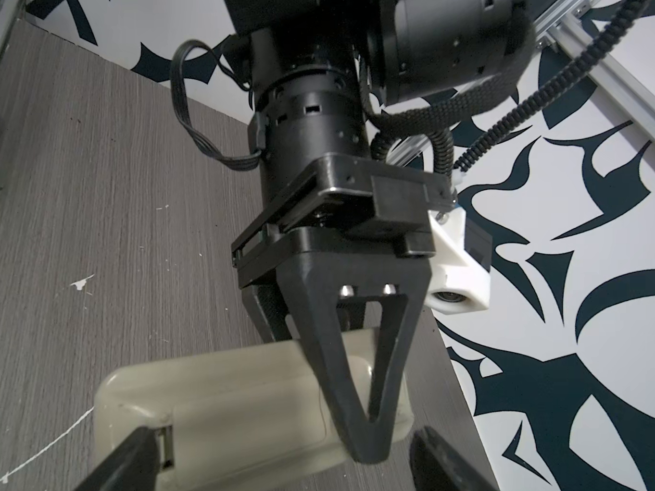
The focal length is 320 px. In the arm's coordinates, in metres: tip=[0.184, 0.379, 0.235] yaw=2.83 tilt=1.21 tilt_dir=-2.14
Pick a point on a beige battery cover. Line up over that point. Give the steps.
Beige battery cover: pixel (234, 408)
Where the gripper would land: (249, 454)
Error right in the picture ≈ -0.009 m
Error up in the picture ≈ 0.011 m
Picture right, in the arm's axes = (cos(yaw), sin(yaw)) = (cos(2.83), sin(2.83)) = (-0.952, 0.307)
Picture up, in the arm's axes = (-sin(yaw), cos(yaw)) = (-0.307, -0.952)
Move = error right × picture right + error up × picture up = -0.009 × (-0.952, 0.307) + 0.011 × (-0.307, -0.952) = (0.005, -0.013) m
New position = tip + move = (0.184, 0.379) + (0.005, -0.013) = (0.189, 0.366) m
Distance to move = √(0.005² + (-0.013)²) = 0.014 m
Lined up before moving (within 0.02 m)? 0.014 < 0.02, so yes
